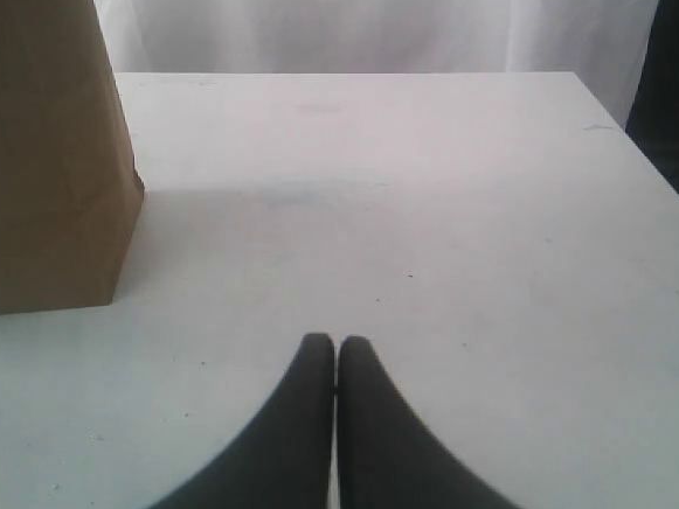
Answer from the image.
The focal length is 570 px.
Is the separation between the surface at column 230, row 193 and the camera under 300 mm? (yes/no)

No.

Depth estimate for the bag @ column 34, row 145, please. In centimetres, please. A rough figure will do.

Estimated at 30 cm.

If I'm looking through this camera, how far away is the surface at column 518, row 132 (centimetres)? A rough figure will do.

Close to 58 cm.

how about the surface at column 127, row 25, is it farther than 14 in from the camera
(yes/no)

Yes.

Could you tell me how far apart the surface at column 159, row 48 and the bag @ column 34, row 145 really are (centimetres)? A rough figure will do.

Looks like 52 cm.

